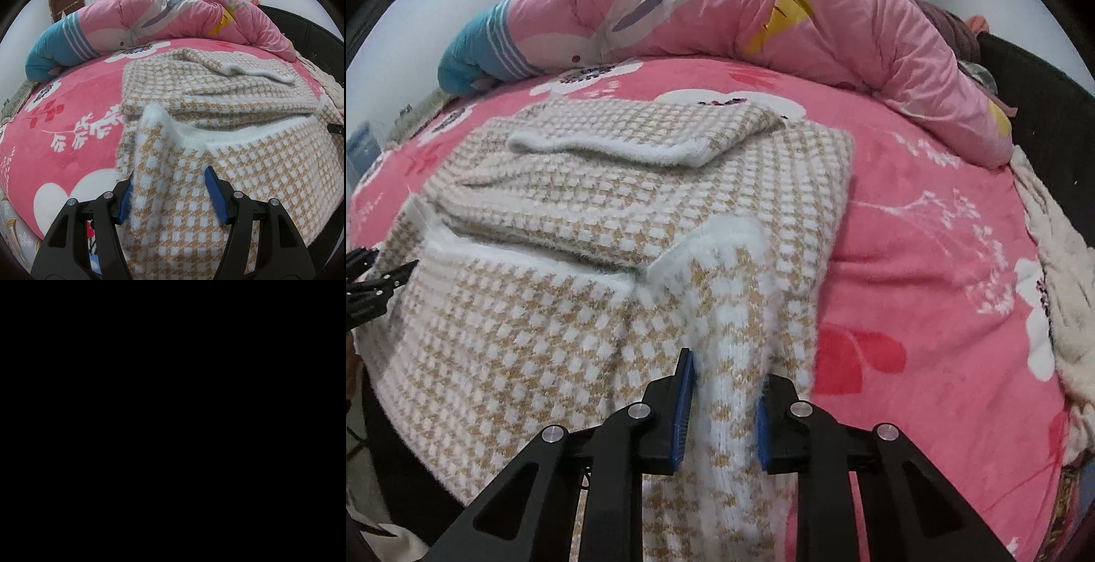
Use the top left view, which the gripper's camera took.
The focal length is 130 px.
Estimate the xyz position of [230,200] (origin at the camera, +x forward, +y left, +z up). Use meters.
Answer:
(0.073, -0.038, -0.041)

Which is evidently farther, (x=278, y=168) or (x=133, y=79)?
(x=133, y=79)

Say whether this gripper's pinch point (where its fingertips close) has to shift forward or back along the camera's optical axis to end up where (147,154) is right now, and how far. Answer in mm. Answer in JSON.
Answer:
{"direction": "back", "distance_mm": 35}

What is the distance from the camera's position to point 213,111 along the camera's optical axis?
0.14m

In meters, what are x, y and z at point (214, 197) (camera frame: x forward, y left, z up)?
(0.089, -0.031, -0.045)

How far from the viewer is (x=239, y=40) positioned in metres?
0.45

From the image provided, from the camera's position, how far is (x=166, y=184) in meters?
0.10

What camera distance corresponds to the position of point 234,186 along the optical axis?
10.2 cm

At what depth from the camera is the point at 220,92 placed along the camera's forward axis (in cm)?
15.6

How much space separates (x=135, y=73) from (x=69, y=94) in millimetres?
226

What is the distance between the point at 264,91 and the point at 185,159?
16.1cm

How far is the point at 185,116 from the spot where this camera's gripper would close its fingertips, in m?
0.06

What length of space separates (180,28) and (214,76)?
1.458ft

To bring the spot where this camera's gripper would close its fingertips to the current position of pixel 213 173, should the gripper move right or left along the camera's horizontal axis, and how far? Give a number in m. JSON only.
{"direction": "right", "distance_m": 0.034}

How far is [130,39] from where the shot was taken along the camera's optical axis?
0.43m

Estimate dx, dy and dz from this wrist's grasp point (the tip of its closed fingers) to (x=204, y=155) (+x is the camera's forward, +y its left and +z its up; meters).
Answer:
(-0.011, -0.029, 0.018)

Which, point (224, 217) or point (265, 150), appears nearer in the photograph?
point (224, 217)

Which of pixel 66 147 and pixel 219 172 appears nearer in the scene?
pixel 219 172

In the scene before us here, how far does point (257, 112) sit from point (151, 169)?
0.14m

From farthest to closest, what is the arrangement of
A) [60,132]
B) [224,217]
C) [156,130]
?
[60,132], [156,130], [224,217]

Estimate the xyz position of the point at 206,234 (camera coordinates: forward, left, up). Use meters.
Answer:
(0.082, -0.027, -0.077)

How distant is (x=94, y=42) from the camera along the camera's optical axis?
34.8cm

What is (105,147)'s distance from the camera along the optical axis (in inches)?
5.84

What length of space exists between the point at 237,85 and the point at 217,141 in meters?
0.10

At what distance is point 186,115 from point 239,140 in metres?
0.06

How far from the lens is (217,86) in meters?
0.16

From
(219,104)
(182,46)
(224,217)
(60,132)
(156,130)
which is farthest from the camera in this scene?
(182,46)
